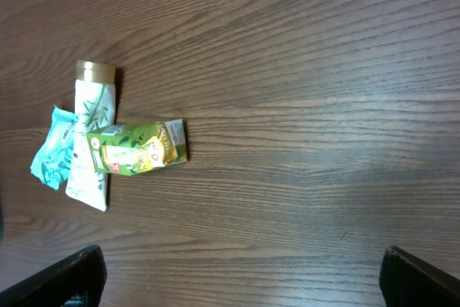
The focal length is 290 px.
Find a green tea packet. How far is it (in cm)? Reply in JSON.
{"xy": [133, 149], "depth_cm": 34.2}
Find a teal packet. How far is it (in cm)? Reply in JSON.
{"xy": [51, 164], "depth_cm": 43.4}
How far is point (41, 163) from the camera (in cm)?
43.9
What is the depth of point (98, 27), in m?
0.425
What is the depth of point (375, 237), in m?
0.278
